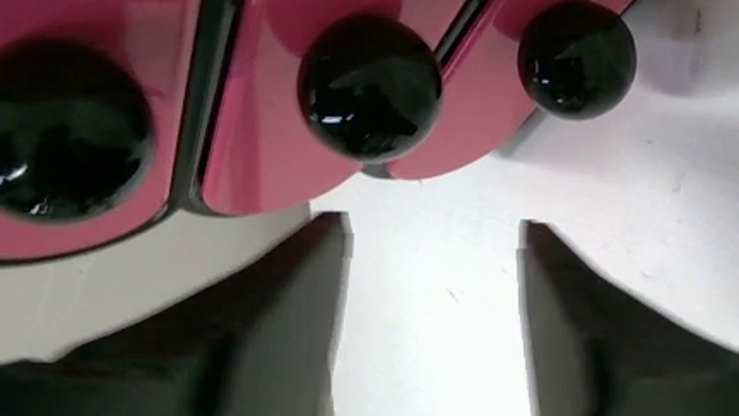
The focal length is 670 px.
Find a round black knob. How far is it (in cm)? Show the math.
Position in the image: (52, 124)
Edges: (12, 211), (92, 51)
Apparent span = √((92 - 12)² + (211 - 51)²) = 179 px
Real span ≈ 2.8 cm
Distance from the camera = focal length · real span / apparent span = 670 · 2.8 / 179 = 10.5 cm
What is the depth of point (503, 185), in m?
0.27
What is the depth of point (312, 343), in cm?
12.0
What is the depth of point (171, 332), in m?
0.08
